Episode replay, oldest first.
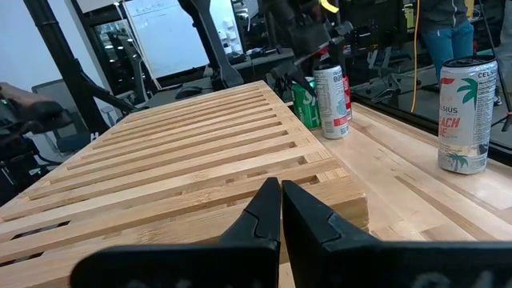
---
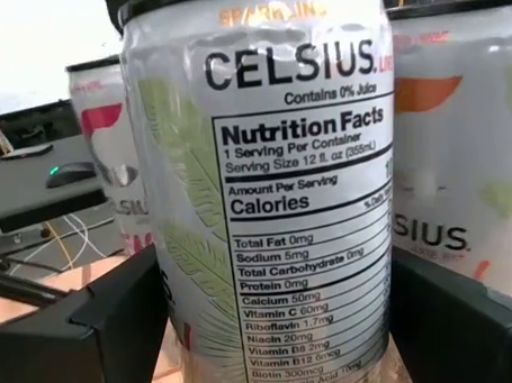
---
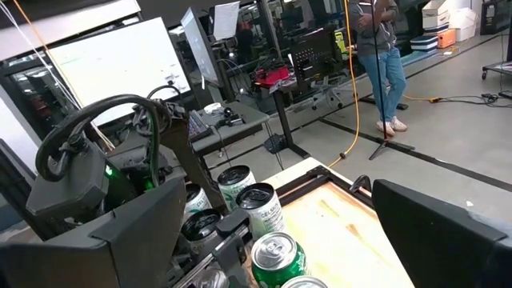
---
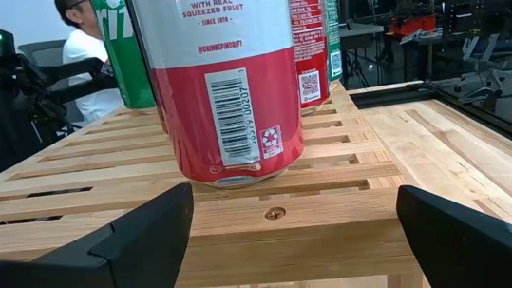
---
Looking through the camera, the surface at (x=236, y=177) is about 0.14 m away.
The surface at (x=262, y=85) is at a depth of 0.13 m.
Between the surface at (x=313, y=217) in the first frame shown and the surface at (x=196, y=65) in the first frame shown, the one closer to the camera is the surface at (x=313, y=217) in the first frame shown.
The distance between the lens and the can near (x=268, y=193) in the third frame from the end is 0.06 m.
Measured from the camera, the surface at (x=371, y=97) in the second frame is 0.06 m away.
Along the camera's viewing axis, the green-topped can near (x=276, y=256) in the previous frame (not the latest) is 0.28 m out.
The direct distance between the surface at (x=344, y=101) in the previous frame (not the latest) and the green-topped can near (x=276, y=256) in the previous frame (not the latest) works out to 3.81 m.
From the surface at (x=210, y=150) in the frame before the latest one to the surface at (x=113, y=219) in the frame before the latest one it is 1.05 m.
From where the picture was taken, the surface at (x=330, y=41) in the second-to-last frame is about 2.52 m away.
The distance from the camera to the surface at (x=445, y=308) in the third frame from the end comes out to 0.07 m.
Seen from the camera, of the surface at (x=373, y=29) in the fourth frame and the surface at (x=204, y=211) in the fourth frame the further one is the surface at (x=373, y=29) in the fourth frame.
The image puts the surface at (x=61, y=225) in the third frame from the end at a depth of 2.65 m.
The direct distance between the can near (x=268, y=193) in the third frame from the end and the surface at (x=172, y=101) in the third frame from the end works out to 0.02 m.
